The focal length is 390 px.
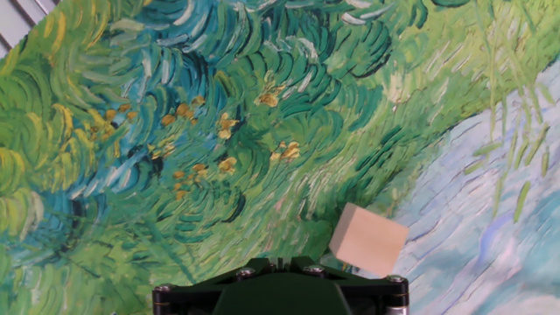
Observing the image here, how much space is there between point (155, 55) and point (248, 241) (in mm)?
248

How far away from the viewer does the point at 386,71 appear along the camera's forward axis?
480 millimetres

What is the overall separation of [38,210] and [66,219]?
0.034 m

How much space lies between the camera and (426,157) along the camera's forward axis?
481 millimetres

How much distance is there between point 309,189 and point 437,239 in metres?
0.167

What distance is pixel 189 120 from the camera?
47.4 centimetres

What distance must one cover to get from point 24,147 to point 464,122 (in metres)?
0.527

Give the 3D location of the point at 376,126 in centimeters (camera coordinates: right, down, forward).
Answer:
(11.3, -4.4, 48.0)

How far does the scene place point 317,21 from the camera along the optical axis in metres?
0.478

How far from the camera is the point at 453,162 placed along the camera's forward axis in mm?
481

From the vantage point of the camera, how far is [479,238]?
18.97 inches

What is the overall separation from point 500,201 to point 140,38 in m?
0.475

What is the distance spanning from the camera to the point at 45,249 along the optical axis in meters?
0.470

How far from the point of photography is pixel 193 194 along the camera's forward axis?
47.4cm

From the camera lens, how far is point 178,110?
0.473m

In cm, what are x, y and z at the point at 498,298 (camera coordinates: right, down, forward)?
(26.2, 16.5, 48.2)

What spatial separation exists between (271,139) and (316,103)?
6.9 centimetres

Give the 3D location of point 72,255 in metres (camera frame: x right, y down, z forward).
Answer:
(-0.250, 0.109, 0.470)
